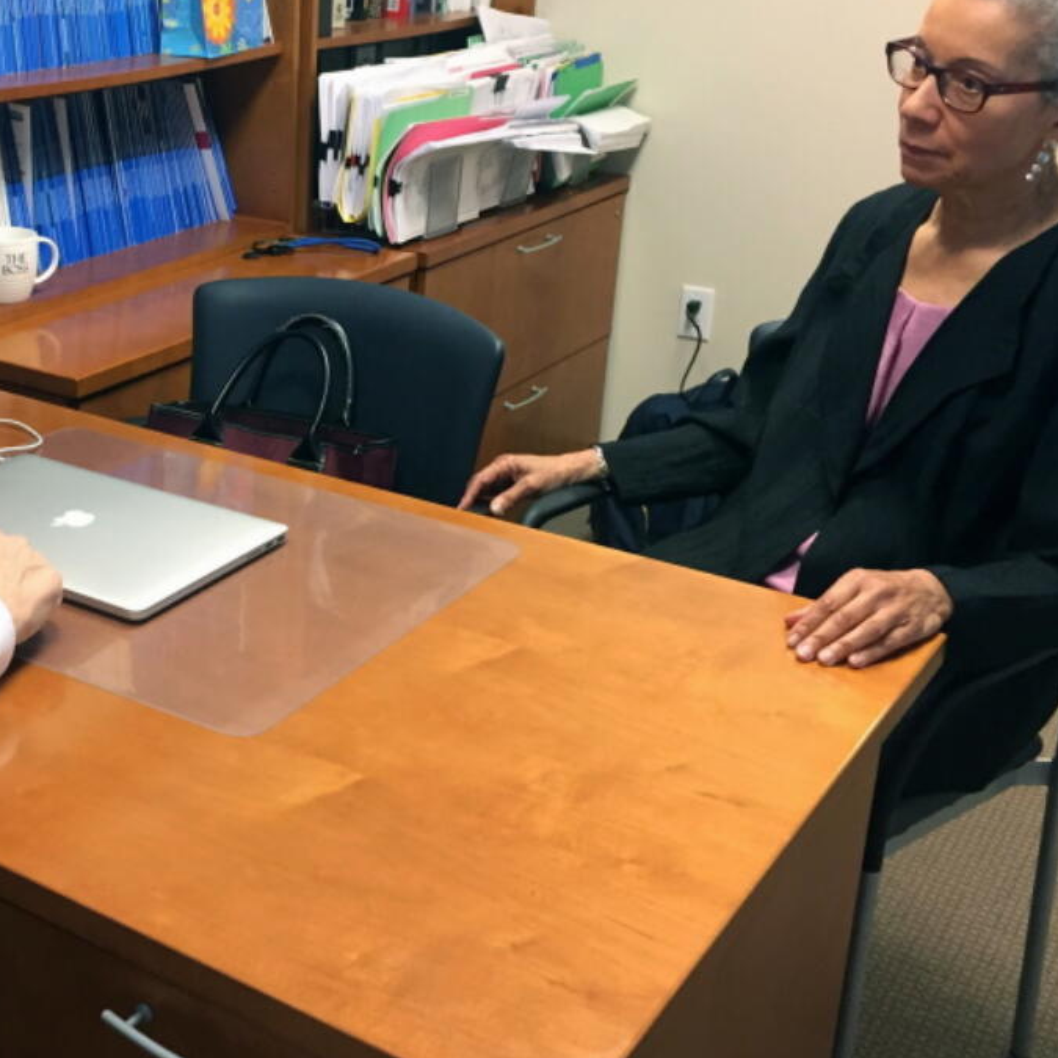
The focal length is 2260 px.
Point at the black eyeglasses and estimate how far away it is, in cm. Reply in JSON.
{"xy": [947, 77], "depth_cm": 205.8}
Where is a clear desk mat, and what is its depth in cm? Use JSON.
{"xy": [257, 602], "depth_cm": 187.4}
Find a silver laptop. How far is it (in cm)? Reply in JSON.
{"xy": [85, 530], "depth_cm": 195.9}
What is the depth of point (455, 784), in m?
1.627
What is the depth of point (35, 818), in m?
1.596
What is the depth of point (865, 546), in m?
2.112
